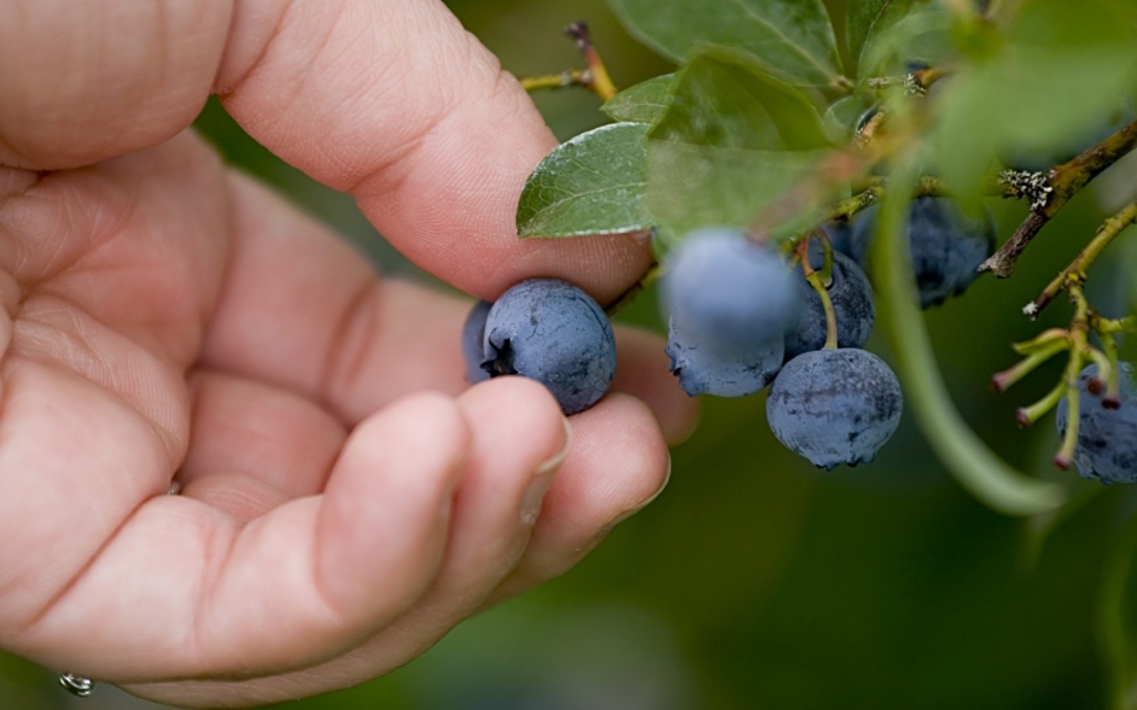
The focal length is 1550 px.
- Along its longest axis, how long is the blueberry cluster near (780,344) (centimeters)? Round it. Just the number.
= 3
